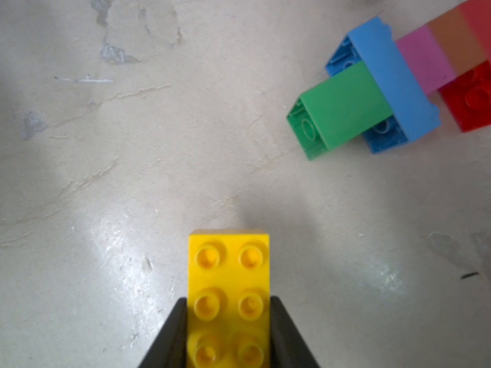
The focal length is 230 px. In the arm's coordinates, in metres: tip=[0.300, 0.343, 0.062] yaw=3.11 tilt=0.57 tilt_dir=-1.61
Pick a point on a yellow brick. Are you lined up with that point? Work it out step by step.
Yellow brick: pixel (227, 345)
Going straight down, the gripper lands at: (231, 314)
Error right in the picture ≈ -0.001 m
Error up in the picture ≈ -0.006 m
Picture right, in the arm's axes = (cos(yaw), sin(yaw)) = (cos(3.11), sin(3.11)) = (-1.000, 0.032)
Picture up, in the arm's axes = (-sin(yaw), cos(yaw)) = (-0.032, -1.000)
Move = error right × picture right + error up × picture up = -0.001 × (-1.000, 0.032) + (-0.006) × (-0.032, -1.000) = (0.001, 0.006) m
New position = tip + move = (0.300, 0.343) + (0.001, 0.006) = (0.301, 0.349) m
Length of the move = √(0.001² + 0.006²) = 0.006 m
Lined up (within 0.02 m)? 0.006 < 0.02, so yes
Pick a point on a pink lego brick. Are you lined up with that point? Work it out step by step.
Pink lego brick: pixel (423, 54)
Going straight down, the gripper lands at: (231, 314)
Error right in the picture ≈ 0.101 m
Error up in the picture ≈ 0.118 m
Picture right, in the arm's axes = (cos(yaw), sin(yaw)) = (cos(3.11), sin(3.11)) = (-1.000, 0.032)
Picture up, in the arm's axes = (-sin(yaw), cos(yaw)) = (-0.032, -1.000)
Move = error right × picture right + error up × picture up = 0.101 × (-1.000, 0.032) + 0.118 × (-0.032, -1.000) = (-0.105, -0.115) m
New position = tip + move = (0.300, 0.343) + (-0.105, -0.115) = (0.195, 0.228) m
Length of the move = √((-0.105)² + (-0.115)²) = 0.156 m
Lined up (within 0.02 m)? 0.156 ≥ 0.02, so no
